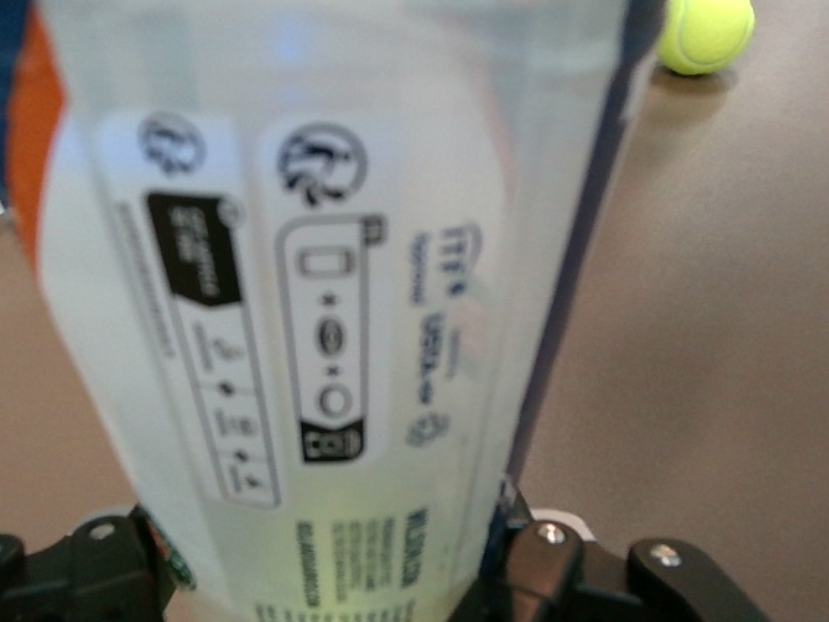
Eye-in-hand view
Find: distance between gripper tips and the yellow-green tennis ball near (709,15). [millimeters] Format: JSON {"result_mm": 416}
